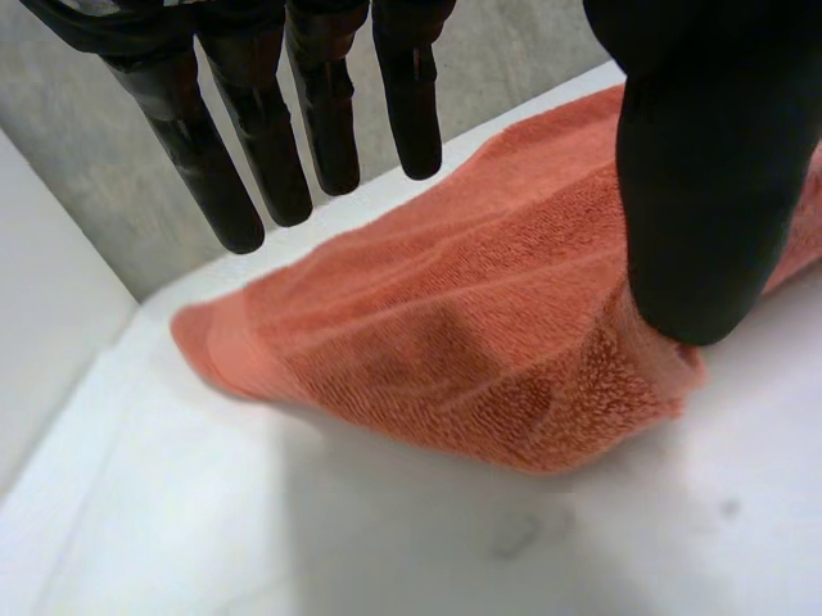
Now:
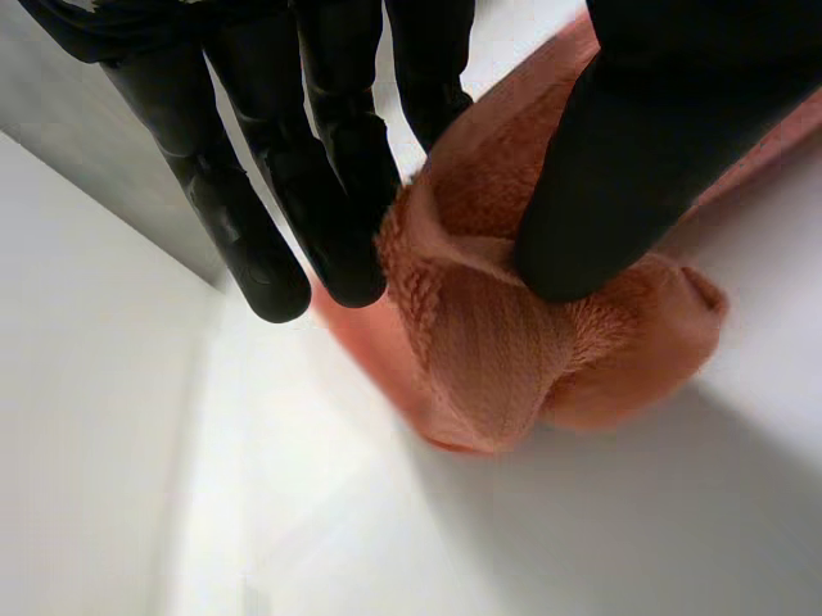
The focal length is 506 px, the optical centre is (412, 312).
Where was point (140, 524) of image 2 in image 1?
out of view
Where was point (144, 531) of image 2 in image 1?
out of view
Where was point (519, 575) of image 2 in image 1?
out of view
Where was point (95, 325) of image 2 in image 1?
out of view
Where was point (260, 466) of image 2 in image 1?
[79, 533]
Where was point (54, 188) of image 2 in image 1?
out of view
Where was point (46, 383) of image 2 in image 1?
out of view
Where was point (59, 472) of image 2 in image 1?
out of view
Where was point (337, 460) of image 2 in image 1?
[176, 556]
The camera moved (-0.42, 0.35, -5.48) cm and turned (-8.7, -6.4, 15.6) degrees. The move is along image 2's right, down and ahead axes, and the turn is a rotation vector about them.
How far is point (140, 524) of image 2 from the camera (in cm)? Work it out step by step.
In image 1: out of view, so can't triangulate
Depth by eye ≈ 34.5 cm
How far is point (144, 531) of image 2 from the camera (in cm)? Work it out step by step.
In image 1: out of view, so can't triangulate
Depth by eye ≈ 34.2 cm
